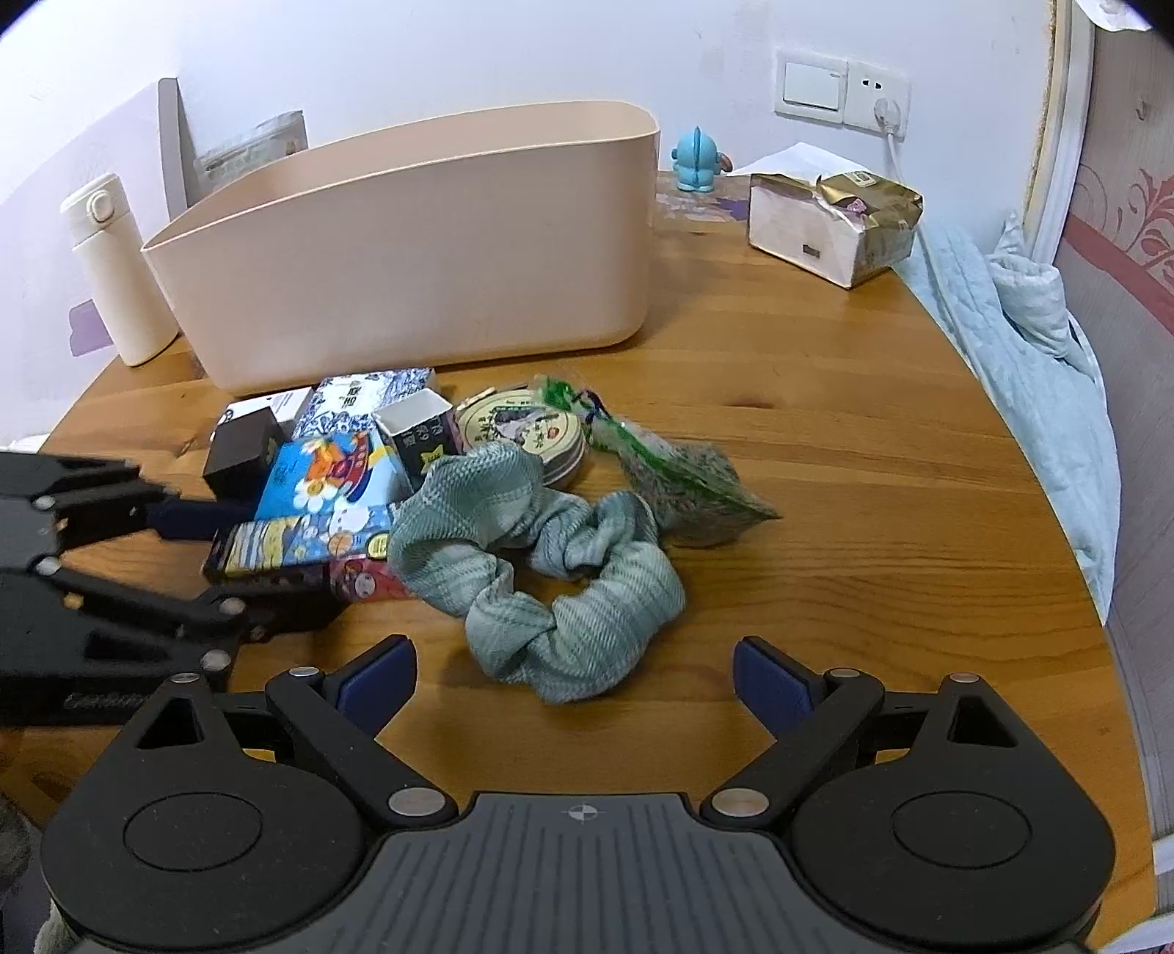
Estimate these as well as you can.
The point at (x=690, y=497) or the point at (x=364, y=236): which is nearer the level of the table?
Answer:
the point at (x=690, y=497)
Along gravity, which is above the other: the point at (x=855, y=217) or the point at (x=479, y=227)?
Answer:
the point at (x=479, y=227)
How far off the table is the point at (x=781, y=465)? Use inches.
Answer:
0.0 inches
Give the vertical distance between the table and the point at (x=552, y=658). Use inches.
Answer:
1.0 inches
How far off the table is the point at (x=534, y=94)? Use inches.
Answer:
4.3 inches
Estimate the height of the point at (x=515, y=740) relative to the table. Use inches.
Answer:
0.0 inches
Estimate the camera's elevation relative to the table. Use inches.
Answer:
6.4 inches
